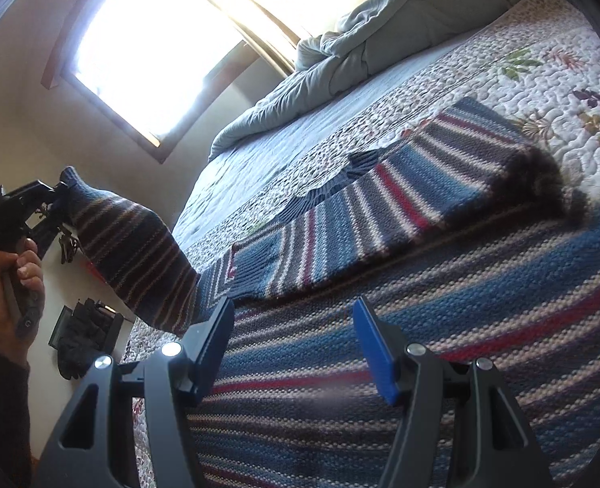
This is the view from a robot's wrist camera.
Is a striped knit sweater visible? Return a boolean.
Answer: True
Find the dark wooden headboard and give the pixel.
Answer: I can't tell, because I don't see any dark wooden headboard.
